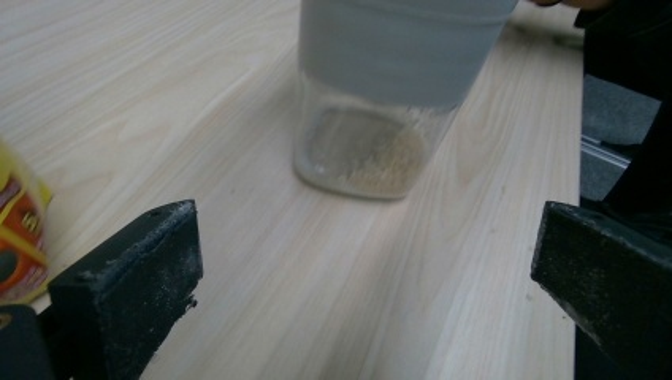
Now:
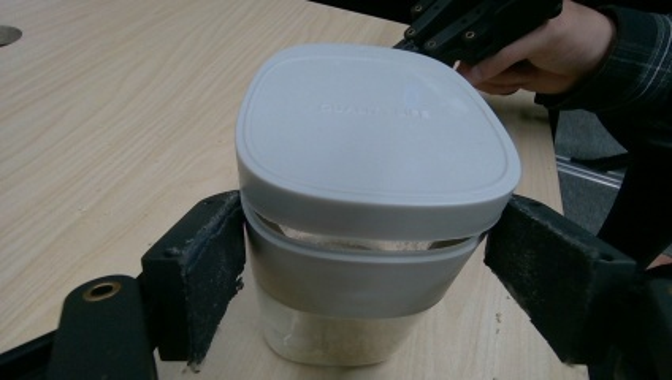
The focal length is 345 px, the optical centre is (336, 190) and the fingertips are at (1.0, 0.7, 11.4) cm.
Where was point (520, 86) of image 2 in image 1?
[559, 4]
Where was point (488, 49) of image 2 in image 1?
out of view
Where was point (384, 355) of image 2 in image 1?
[400, 189]
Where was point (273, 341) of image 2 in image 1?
[301, 163]
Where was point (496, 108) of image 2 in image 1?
[532, 29]
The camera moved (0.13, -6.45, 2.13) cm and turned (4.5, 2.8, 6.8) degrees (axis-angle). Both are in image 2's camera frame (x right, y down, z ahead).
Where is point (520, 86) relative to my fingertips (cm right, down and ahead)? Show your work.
Match in image 1: (559, 4)
Lens distortion: small
Corrected for the turn = (559, 4) rotated by (-4.5, -2.8, -6.8) degrees = (507, 20)
Shift in y = 20 - 86 = -66 px
Pixels from centre = 20 - 190 = -170 px
Depth = (focal length * move down - pixels from centre * move ahead) / shift = (345 * (-6.45) - (-170) * 2.13) / (-66) = (-2225.25 - (-362.1)) / (-66) = -1863.15 / (-66) = 28.2 cm
Right of the camera ≈ 15.2 cm
Down from the camera ≈ -8.6 cm
Offset = (right, down, depth) - fingertips = (15.2, -8.6, 28.2) - (1.0, 0.7, 11.4) = (14.2, -9.3, 16.8) cm
If I closed now, would that point be between the fingertips? no
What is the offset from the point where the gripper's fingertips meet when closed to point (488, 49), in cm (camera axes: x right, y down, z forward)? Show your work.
Match in image 1: out of view, so can't triangulate
Depth by eye ≈ 22.6 cm
Right of the camera ≈ 10.1 cm
Down from the camera ≈ -9.3 cm
Offset = (right, down, depth) - fingertips = (10.1, -9.3, 22.6) - (1.0, 0.7, 11.4) = (9.1, -10.0, 11.2) cm
If I closed now, would that point be between the fingertips? no
